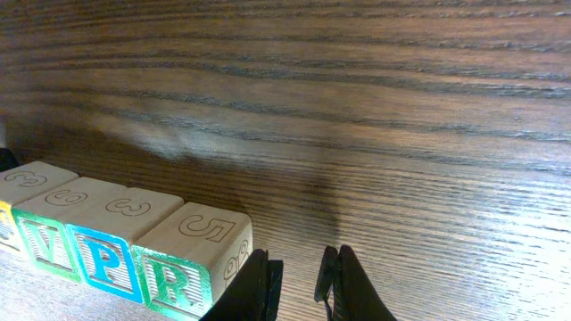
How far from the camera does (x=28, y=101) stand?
0.443 ft

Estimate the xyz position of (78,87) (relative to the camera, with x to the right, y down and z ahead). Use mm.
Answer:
(-87, -30, 121)

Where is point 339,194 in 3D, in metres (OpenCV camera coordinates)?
(0.019, 0.012, 0.097)

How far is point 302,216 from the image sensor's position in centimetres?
10.5

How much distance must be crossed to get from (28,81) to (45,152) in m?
0.035

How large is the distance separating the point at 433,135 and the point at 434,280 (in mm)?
51

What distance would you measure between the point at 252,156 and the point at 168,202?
0.043 metres

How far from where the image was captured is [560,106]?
70 millimetres

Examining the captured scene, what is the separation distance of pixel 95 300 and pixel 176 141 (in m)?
0.142

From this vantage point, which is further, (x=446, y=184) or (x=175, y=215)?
(x=175, y=215)

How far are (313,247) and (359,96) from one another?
5.8 centimetres

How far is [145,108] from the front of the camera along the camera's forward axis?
11.3cm

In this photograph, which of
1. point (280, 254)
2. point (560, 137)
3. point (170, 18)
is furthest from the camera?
point (280, 254)

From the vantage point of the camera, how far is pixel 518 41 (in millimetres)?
68

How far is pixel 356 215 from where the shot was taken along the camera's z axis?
98 mm

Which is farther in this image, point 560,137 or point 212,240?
point 212,240

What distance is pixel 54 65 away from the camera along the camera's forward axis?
4.78 inches

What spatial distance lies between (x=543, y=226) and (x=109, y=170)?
162 mm

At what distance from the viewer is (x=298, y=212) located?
0.345 feet

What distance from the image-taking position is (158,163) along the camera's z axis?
0.121m

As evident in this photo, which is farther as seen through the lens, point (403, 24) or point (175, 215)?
point (175, 215)

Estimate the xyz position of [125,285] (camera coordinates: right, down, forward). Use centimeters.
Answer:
(-5.9, 4.7, 10.7)

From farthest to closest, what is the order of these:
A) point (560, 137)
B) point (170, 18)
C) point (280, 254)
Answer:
point (280, 254) → point (170, 18) → point (560, 137)
